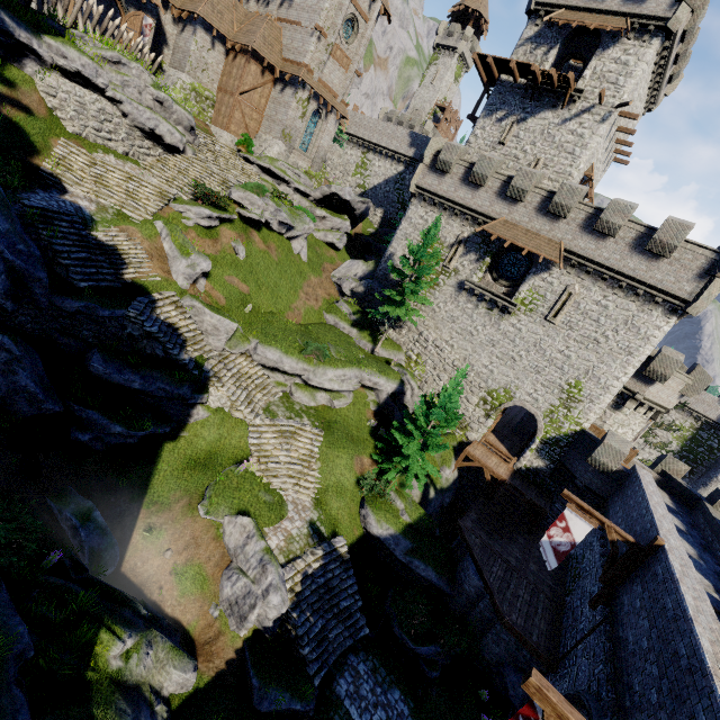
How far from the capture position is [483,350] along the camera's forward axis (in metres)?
26.7

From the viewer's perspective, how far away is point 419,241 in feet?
95.2

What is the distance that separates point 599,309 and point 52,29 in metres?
34.0

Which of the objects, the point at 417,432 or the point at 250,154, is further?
the point at 250,154

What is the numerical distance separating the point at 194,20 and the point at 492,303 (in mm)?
32270

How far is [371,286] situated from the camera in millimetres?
30891

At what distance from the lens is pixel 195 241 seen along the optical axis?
20.2 m

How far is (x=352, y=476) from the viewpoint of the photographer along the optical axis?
20281 mm

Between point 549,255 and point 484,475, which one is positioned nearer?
point 549,255

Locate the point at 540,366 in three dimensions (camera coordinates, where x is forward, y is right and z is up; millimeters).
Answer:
(24672, 12374, -424)

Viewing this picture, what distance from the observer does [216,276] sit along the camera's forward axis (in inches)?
864

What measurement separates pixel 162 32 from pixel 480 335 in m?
35.4

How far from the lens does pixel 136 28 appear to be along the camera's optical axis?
25344 millimetres

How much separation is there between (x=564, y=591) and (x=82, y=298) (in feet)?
90.1

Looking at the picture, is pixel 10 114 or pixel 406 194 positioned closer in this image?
pixel 10 114

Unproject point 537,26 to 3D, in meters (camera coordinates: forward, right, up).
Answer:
(28.58, 14.07, 26.48)

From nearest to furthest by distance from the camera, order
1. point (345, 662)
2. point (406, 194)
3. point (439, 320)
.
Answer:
point (345, 662) < point (439, 320) < point (406, 194)

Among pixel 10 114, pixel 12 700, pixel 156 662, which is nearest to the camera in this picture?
pixel 12 700

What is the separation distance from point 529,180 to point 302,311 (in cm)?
1789

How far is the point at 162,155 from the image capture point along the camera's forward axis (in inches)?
966

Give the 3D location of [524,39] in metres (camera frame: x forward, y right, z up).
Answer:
(29.09, 13.32, 25.87)

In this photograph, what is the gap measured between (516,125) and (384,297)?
17.8m

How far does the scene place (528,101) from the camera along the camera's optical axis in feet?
95.7
